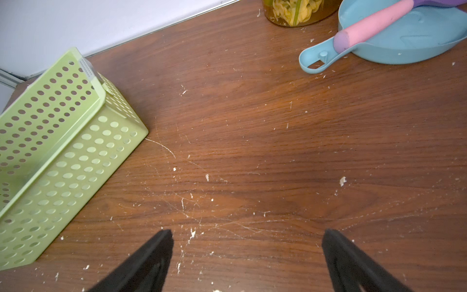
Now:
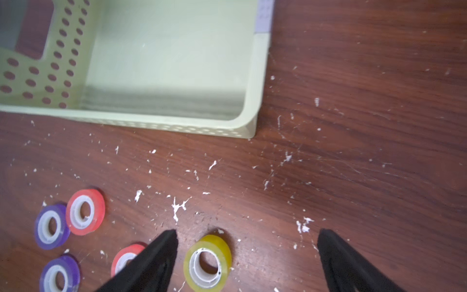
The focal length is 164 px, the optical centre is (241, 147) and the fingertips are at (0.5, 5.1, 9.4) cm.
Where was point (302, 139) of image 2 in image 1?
[201, 213]
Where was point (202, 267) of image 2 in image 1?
out of view
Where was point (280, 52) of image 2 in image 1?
[177, 148]
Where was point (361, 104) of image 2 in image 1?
[237, 168]
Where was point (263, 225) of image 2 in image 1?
out of view
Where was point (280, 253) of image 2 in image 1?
out of view
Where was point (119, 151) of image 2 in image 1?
[58, 277]
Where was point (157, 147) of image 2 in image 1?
[90, 262]
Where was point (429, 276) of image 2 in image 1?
out of view
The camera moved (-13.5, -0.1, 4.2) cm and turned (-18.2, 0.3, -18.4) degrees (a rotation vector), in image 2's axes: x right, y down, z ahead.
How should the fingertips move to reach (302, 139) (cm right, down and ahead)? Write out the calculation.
In image 1: (201, 213)
Lens distortion: small
Without the rotation = (201, 213) rotated by (18.2, -0.3, 18.4) degrees = (193, 144)
Shift in x = 193 - 302 = -109 px
Pixels from centre = 193 - 241 = -48 px
Depth = (focal length · move right - pixels from centre · move ahead) / shift = (164 · (-13.5) - (-48) · 4.2) / (-109) = (-2214 - (-201.6)) / (-109) = -2012.4 / (-109) = 18.5 cm
Right of the camera = (x - centre x) · depth / focal length = (302 - 241) · 18.5 / 164 = 6.9 cm
Down from the camera = (y - centre y) · depth / focal length = (139 - 147) · 18.5 / 164 = -0.9 cm
Offset = (right, down, depth) - fingertips = (6.9, -0.9, 18.5) - (0.5, 5.1, 9.4) = (6.4, -6.0, 9.1) cm
Would closing now pinch that exact spot? no
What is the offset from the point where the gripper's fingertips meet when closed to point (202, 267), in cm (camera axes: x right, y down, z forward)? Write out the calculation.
In image 1: out of view, so can't triangulate
Depth by eye ≈ 18.7 cm
Right of the camera ≈ -4.4 cm
Down from the camera ≈ 12.9 cm
Offset = (right, down, depth) - fingertips = (-4.4, 12.9, 18.7) - (0.5, 5.1, 9.4) = (-4.9, 7.8, 9.3) cm
Would closing now pinch that exact spot? no
